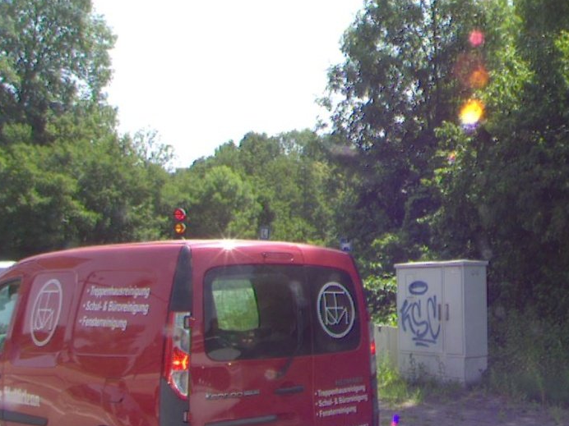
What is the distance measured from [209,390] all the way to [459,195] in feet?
32.1

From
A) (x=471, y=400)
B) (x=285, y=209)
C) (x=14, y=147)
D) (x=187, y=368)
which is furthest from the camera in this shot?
(x=285, y=209)

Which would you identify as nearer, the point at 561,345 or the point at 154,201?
the point at 561,345

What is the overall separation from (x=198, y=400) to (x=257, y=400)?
1.24 ft

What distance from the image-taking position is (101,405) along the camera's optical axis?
495 centimetres

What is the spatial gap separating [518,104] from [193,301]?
1001 cm

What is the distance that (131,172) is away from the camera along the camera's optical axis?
5951 centimetres

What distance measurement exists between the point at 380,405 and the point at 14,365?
8.44 feet

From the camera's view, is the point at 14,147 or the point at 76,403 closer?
the point at 76,403

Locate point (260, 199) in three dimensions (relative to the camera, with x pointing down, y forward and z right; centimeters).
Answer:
(-116, 7430, -199)

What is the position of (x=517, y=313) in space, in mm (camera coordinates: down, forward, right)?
(1502, 12289, 3674)

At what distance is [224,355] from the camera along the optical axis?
4.64 meters

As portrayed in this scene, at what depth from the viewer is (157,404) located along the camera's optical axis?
4555 mm

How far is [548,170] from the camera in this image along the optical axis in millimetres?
12237

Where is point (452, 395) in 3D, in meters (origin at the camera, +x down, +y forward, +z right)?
(2.21, 9.85, 2.11)

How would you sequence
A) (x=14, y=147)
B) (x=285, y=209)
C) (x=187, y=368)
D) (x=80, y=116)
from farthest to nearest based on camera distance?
1. (x=285, y=209)
2. (x=80, y=116)
3. (x=14, y=147)
4. (x=187, y=368)

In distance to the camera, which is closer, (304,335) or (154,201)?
(304,335)

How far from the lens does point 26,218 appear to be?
53177 mm

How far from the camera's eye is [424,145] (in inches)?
737

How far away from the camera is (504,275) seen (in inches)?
529

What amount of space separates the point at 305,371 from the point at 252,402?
0.42 m

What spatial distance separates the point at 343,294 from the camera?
5.28m

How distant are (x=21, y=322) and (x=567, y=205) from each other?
8.38m
